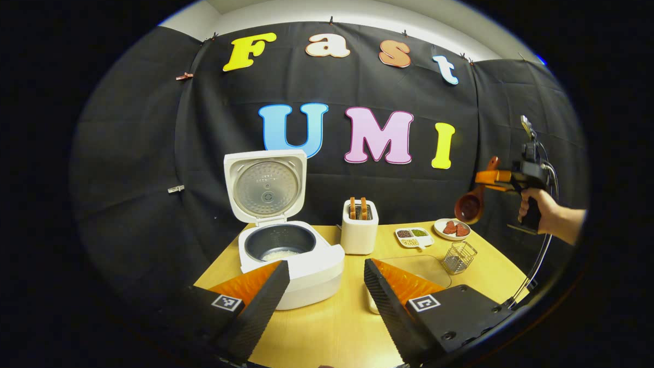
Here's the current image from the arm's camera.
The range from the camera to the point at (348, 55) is 66.1 centimetres.
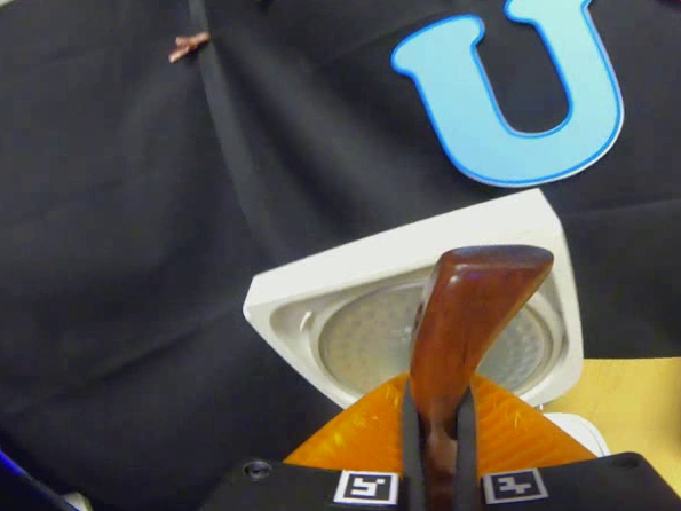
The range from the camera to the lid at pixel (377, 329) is 27.7 centimetres.
